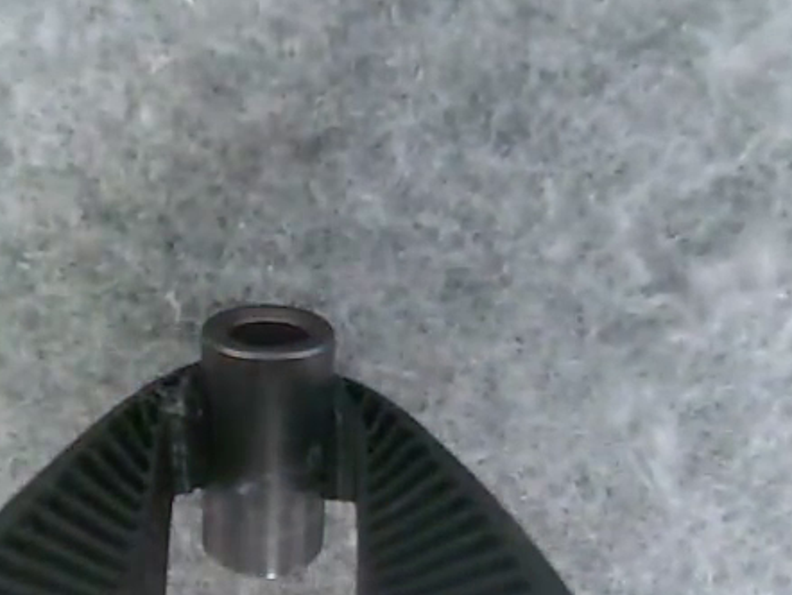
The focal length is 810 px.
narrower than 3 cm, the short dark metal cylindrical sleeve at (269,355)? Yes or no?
yes
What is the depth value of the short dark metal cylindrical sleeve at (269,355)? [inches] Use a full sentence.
The short dark metal cylindrical sleeve at (269,355) lies at roughly 4.2 in from the camera.
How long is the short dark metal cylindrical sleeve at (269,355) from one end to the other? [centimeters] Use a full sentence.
Based on the photo, the length of the short dark metal cylindrical sleeve at (269,355) is estimated at 3.9 cm.
